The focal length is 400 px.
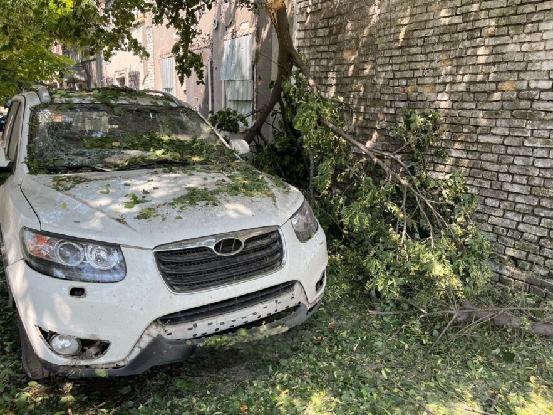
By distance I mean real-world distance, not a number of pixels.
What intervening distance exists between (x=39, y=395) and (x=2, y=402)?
0.61ft

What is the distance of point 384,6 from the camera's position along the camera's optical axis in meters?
4.82

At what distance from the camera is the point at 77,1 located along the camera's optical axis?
5.80m

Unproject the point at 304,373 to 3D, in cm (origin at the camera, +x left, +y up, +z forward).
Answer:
(-19, -114, 272)

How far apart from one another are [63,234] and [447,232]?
10.9 ft

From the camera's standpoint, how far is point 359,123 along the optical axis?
17.6 feet

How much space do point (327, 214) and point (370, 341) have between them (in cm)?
198

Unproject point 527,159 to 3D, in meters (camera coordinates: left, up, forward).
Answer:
(-2.27, 0.43, 3.57)

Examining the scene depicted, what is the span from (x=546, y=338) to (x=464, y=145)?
191 cm

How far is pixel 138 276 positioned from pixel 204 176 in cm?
115

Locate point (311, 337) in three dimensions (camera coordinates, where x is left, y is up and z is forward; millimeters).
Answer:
(-282, -1046, 3188)

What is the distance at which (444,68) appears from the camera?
4.14 metres

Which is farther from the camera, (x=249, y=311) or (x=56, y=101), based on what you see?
(x=56, y=101)

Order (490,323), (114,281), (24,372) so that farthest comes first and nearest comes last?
1. (490,323)
2. (24,372)
3. (114,281)

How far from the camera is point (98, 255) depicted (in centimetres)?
221

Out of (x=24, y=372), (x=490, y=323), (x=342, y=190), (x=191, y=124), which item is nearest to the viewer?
(x=24, y=372)

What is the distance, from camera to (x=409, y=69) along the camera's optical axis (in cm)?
455

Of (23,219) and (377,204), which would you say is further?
(377,204)

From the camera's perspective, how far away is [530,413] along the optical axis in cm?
239

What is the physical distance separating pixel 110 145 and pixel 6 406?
6.65 feet

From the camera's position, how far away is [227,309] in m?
2.40

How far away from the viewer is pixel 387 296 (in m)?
3.47

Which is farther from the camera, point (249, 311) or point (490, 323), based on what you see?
point (490, 323)
